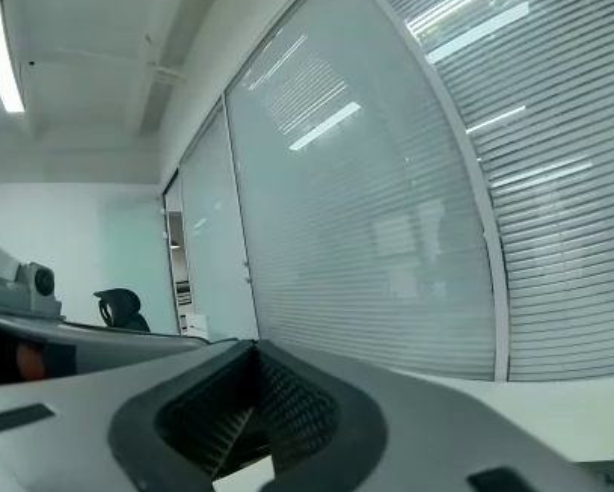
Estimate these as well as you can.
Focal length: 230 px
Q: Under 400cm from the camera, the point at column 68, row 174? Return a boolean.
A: true
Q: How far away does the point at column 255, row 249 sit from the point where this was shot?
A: 114.8cm
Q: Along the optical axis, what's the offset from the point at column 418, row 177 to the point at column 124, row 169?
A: 176.8cm
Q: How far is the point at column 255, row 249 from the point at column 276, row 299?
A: 27.7cm
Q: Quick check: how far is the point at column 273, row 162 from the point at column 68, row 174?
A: 316.5cm
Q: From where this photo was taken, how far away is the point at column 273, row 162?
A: 99.2cm
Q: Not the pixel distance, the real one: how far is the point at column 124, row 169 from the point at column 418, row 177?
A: 339.6cm
